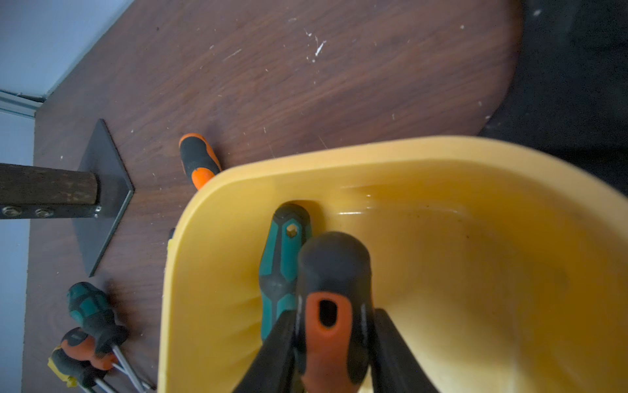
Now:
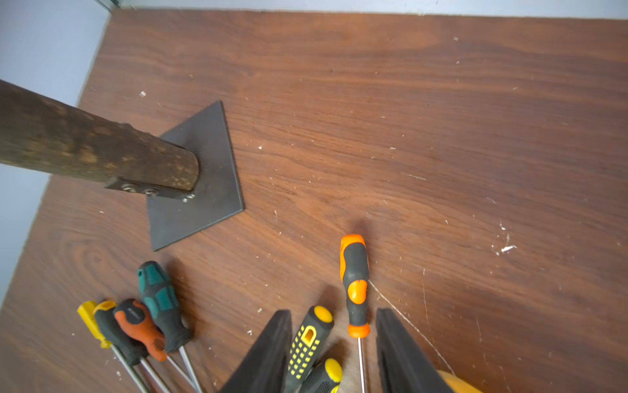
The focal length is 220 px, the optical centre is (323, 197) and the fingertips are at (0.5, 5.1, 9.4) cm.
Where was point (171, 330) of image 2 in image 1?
[97, 330]
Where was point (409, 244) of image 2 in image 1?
[247, 115]
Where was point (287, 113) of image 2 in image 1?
[141, 87]
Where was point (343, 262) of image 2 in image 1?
[181, 159]
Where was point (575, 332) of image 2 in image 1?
[407, 74]
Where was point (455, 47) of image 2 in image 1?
out of view
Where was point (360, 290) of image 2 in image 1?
[201, 177]
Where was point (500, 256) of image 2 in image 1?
[316, 61]
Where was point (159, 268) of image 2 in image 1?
[87, 285]
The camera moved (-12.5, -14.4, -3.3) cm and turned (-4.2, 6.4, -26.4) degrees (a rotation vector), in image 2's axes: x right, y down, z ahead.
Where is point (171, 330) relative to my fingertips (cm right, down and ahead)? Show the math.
Match in image 1: (97, 330)
Lens distortion: small
Without the rotation = (97, 330) rotated by (4.2, -6.4, 26.4) degrees = (8, 195)
Shift in x = 8 - 171 = -163 px
Pixels from centre = 8 - 323 = -315 px
Depth = (focal length * move right - pixels from centre * move ahead) / shift = (220 * (-12.5) - (-315) * (-3.3)) / (-163) = (-2750 - 1039.5) / (-163) = -3789.5 / (-163) = 23.2 cm
Right of the camera ~ -16.2 cm
Down from the camera ~ 13.1 cm
From the fingertips = (right, down, depth) - fingertips = (-16.2, 13.1, 23.2) - (0.5, 5.1, 9.4) = (-16.7, 8.0, 13.8) cm
Between the fingers? no
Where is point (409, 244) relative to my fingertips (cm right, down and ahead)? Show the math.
Match in image 1: (247, 115)
Lens distortion: small
Without the rotation = (247, 115) rotated by (4.2, -6.4, 26.4) degrees = (268, 60)
Shift in y = 60 - 244 = -184 px
Pixels from centre = 60 - 197 = -137 px
Depth = (focal length * move down - pixels from centre * move ahead) / shift = (220 * (-14.4) - (-137) * (-3.3)) / (-184) = (-3168 - 452.1) / (-184) = -3620.1 / (-184) = 19.7 cm
Right of the camera ~ 7.7 cm
Down from the camera ~ 3.9 cm
From the fingertips = (right, down, depth) - fingertips = (7.7, 3.9, 19.7) - (0.5, 5.1, 9.4) = (7.2, -1.2, 10.3) cm
Between the fingers? no
